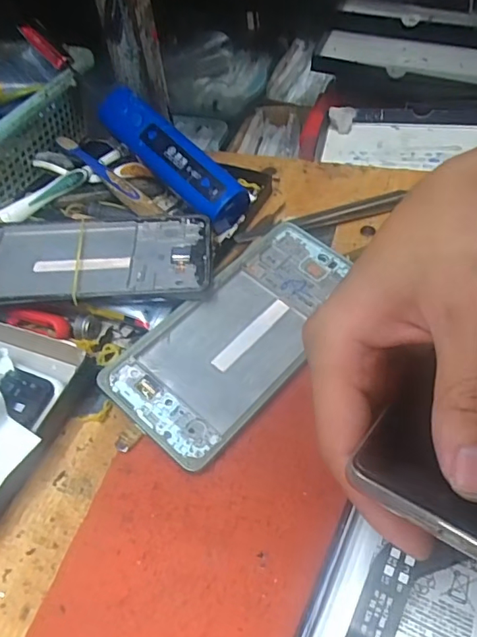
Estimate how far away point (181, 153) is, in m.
0.346
